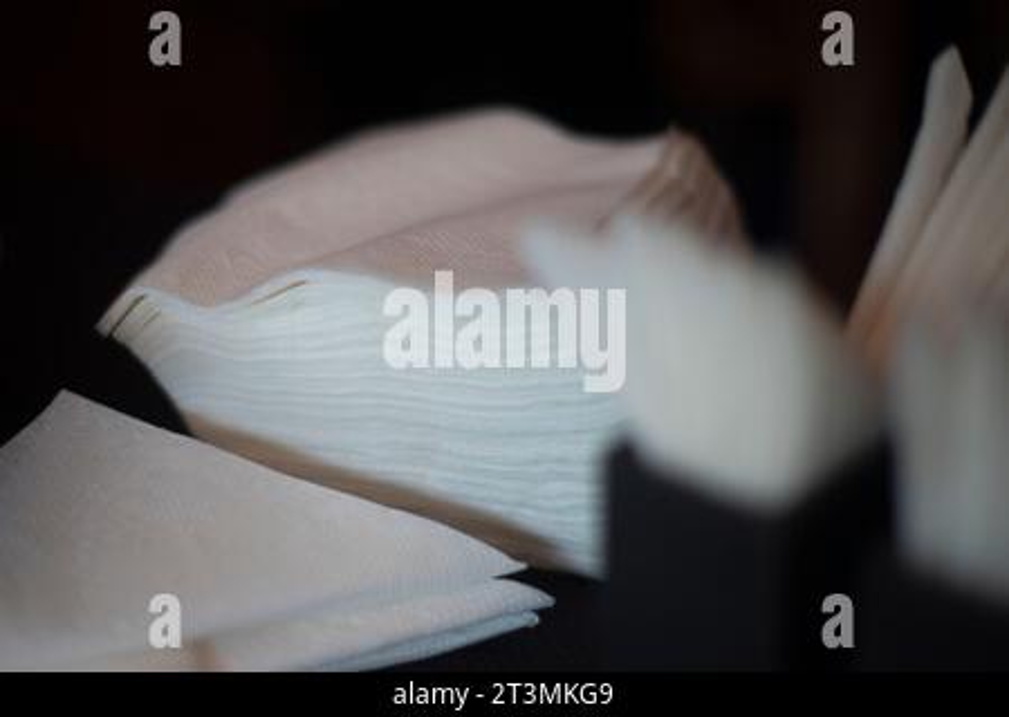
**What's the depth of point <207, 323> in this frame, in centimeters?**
Around 51 cm.

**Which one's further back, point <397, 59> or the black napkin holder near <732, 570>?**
Looks like point <397, 59>.

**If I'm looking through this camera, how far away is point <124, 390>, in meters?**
I'd say 0.51 m.

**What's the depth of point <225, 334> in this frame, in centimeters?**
I'd say 51 cm.

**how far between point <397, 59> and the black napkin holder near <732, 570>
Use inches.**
Just about 6 in.

